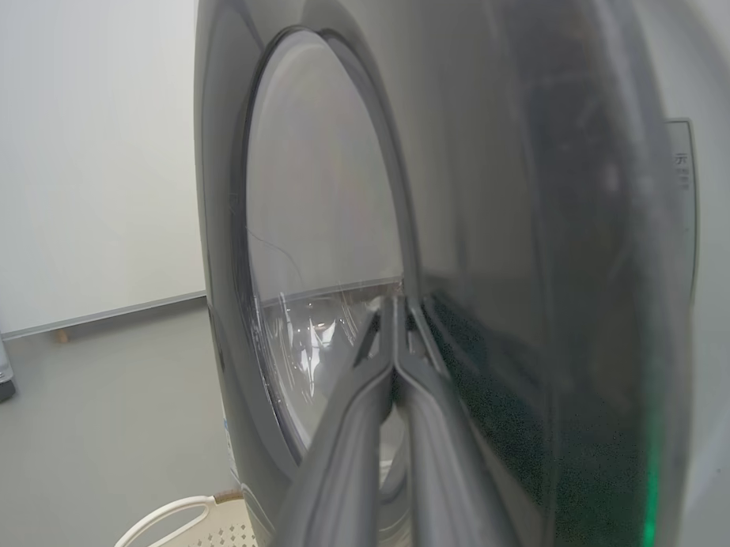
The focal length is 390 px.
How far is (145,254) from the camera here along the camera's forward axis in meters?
1.030

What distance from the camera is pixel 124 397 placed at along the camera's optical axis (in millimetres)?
872

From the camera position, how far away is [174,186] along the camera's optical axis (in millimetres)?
1014

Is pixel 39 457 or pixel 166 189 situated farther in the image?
pixel 166 189

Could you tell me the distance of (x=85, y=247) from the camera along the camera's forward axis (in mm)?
984

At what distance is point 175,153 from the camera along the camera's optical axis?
99.7cm

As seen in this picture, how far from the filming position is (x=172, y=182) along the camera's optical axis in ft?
3.311

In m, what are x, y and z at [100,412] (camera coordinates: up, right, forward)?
(-0.302, -0.576, 0.823)

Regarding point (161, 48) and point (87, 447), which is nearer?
point (87, 447)

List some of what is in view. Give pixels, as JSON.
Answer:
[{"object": "washing machine door", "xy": [545, 226]}]

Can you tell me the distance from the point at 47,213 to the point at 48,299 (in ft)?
0.726

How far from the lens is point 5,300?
3.113 feet

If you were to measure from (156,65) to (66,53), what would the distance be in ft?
0.591

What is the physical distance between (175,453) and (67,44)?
90.5cm

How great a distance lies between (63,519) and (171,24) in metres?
1.027

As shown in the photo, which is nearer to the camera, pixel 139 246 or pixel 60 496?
pixel 60 496

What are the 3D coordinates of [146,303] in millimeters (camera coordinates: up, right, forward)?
(-82, -597, 1062)

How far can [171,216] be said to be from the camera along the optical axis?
1.025m
